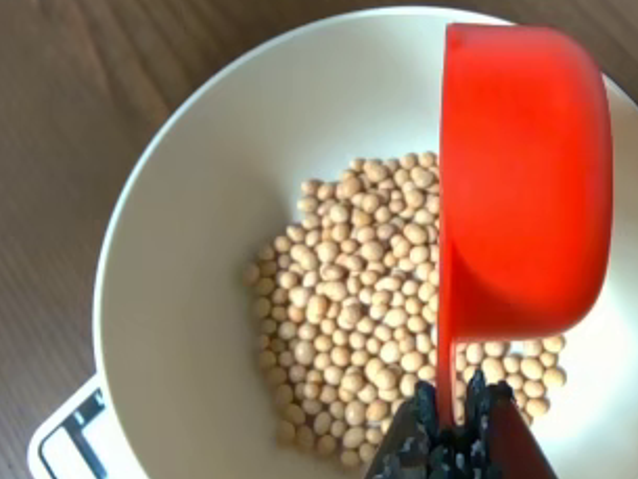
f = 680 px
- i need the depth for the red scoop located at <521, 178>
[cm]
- I'd estimate 9.1 cm.
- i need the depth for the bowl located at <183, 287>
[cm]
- I'd estimate 22.9 cm.
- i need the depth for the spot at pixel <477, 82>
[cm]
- I'd estimate 9.7 cm.
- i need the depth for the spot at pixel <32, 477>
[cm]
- I'd estimate 30.1 cm.
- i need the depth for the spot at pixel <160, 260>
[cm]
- I'd estimate 22.1 cm.
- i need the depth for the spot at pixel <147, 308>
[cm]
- I'd estimate 21.5 cm.
